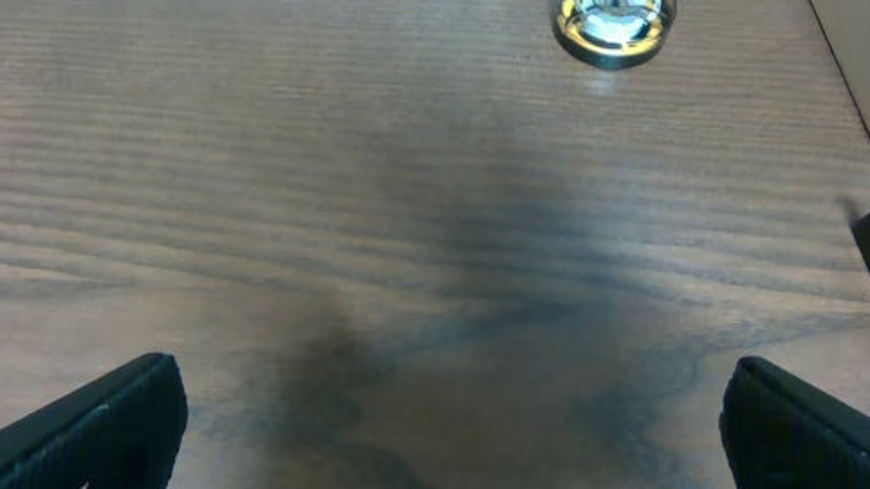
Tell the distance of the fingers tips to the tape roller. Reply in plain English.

The straight-line distance between the gripper tips and the tape roller is 0.176 m.

